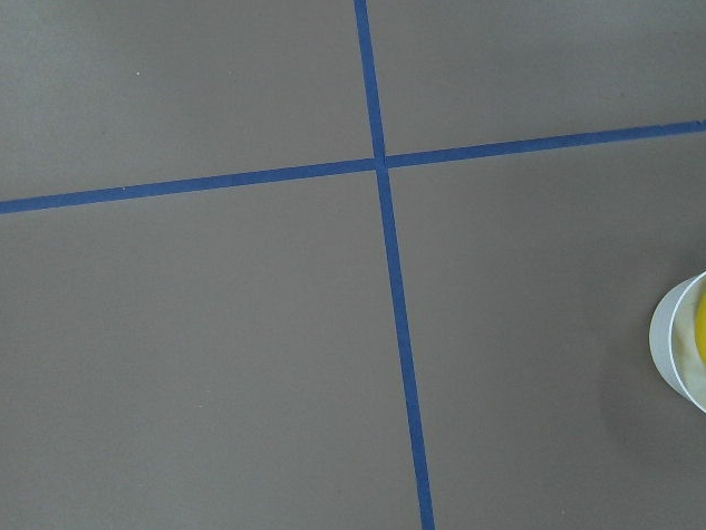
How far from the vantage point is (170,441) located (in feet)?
1.354

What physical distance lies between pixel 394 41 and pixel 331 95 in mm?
70

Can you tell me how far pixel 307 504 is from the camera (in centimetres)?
41.1

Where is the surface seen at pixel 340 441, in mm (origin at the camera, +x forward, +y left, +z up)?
(415, 10, -141)

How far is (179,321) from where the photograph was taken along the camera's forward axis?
419mm

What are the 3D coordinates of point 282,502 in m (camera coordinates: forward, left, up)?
(0.411, 0.056, -0.189)

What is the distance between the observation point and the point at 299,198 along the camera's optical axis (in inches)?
16.81

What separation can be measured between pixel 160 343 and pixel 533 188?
1.087ft

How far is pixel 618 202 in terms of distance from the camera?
431 millimetres

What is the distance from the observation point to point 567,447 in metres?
0.418

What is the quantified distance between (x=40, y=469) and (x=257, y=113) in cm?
33.6

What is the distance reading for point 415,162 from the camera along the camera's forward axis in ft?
1.413

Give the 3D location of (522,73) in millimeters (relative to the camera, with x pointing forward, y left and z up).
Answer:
(437, -143, 162)

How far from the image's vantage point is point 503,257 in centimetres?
42.6

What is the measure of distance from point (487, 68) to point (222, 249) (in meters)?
0.268

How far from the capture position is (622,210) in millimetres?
430

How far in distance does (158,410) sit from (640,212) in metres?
0.426

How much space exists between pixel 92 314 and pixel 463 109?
0.348 meters
